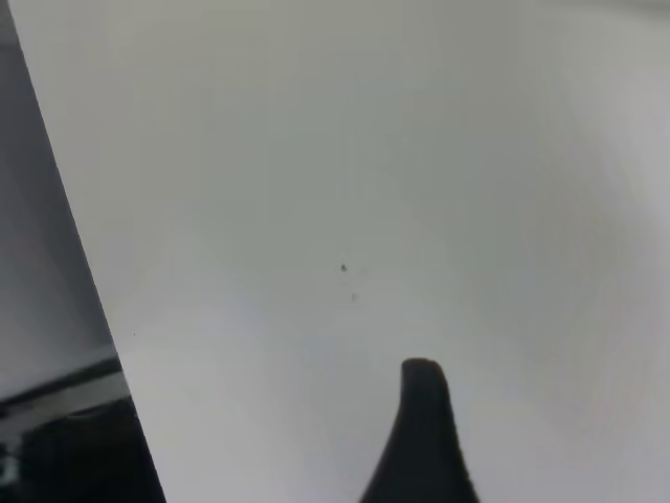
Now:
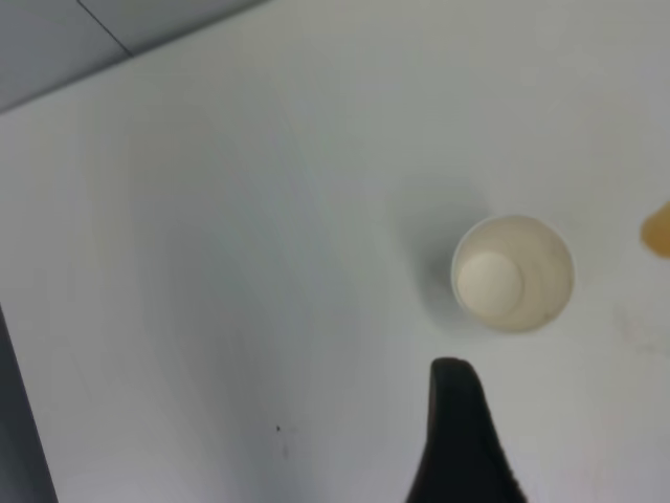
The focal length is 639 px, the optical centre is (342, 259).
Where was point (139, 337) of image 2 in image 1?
[183, 140]
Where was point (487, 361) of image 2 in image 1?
[648, 182]
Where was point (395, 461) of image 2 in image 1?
[493, 315]
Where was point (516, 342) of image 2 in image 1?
out of view
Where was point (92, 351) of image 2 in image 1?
[135, 155]
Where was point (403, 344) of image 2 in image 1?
[518, 155]
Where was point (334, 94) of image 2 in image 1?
out of view
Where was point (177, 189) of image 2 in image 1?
out of view
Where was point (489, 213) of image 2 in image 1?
out of view
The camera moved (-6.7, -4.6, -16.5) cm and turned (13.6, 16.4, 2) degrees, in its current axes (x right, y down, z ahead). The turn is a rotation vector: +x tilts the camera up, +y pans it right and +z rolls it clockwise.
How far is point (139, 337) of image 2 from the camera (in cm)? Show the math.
In image 1: (183, 140)
Lens distortion: small
With the camera's turn undone = (183, 140) rotated by (-13.6, -16.4, -2) degrees = (-31, 299)
Parallax in x = -31 - 139 = -170 px
Pixels from centre = -31 - 342 = -373 px
Depth = (focal length * move right - pixels from centre * move ahead) / parallax = (639 * (-6.7) - (-373) * (-16.5)) / (-170) = (-4281.3 - 6154.5) / (-170) = -10435.8 / (-170) = 61.4 cm
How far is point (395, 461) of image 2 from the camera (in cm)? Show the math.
In image 1: (493, 315)
Lens distortion: small
With the camera's turn undone = (493, 315) rotated by (-13.6, -16.4, -2) degrees = (314, 469)
Parallax in x = 314 - 395 = -81 px
Pixels from centre = 314 - 342 = -28 px
Depth = (focal length * move right - pixels from centre * move ahead) / parallax = (639 * (-6.7) - (-28) * (-16.5)) / (-81) = (-4281.3 - 462) / (-81) = -4743.3 / (-81) = 58.6 cm
